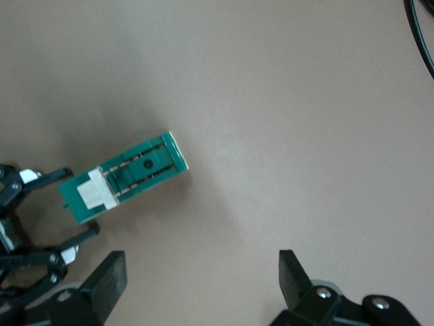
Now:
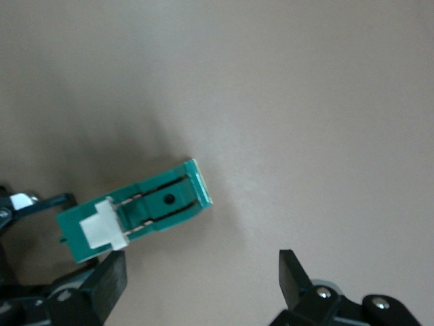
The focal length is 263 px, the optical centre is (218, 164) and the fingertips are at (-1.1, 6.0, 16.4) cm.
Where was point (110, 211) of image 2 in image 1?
[101, 177]
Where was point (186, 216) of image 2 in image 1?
[164, 177]
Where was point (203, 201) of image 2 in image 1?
[179, 166]
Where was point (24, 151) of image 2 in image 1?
[26, 135]
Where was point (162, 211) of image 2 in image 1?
[144, 174]
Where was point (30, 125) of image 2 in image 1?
[30, 112]
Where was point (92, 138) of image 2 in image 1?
[83, 120]
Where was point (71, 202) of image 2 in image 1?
[69, 174]
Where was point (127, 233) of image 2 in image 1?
[116, 195]
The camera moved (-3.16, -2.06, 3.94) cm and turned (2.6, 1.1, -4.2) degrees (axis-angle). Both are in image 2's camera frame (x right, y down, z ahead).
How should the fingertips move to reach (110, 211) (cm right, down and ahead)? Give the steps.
In image 1: (101, 177)
Lens distortion: small
With the camera's turn undone = (101, 177) rotated by (-2.6, -1.1, 4.2) degrees = (94, 180)
Parallax in y = 180 - 211 = -31 px
Pixels from centre = 180 - 164 = 16 px
Depth = (focal length · move down - pixels from centre · move ahead) / parallax = (263 · (-2.06) - 16 · 3.94) / (-31) = (-541.78 - 63.04) / (-31) = -604.82 / (-31) = 19.5 cm
Right of the camera = (x - centre x) · depth / focal length = (110 - 218) · 19.5 / 263 = -8.0 cm
Down from the camera = (y - centre y) · depth / focal length = (211 - 164) · 19.5 / 263 = 3.5 cm
Offset = (right, down, depth) - fingertips = (-8.0, 3.5, 19.5) - (-1.1, 6.0, 16.4) = (-6.9, -2.5, 3.1) cm
Between the fingers? no
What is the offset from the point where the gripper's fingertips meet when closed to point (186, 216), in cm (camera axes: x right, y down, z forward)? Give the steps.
In image 1: (164, 177)
Lens distortion: small
With the camera's turn undone = (164, 177) rotated by (-2.6, -1.1, 4.2) degrees = (157, 185)
Parallax in y = 185 - 216 = -31 px
Pixels from centre = 185 - 164 = 21 px
Depth = (focal length · move down - pixels from centre · move ahead) / parallax = (263 · (-2.06) - 21 · 3.94) / (-31) = (-541.78 - 82.74) / (-31) = -624.52 / (-31) = 20.1 cm
Right of the camera = (x - centre x) · depth / focal length = (186 - 218) · 20.1 / 263 = -2.4 cm
Down from the camera = (y - centre y) · depth / focal length = (216 - 164) · 20.1 / 263 = 4.0 cm
Offset = (right, down, depth) - fingertips = (-2.4, 4.0, 20.1) - (-1.1, 6.0, 16.4) = (-1.3, -2.0, 3.7) cm
Between the fingers? no
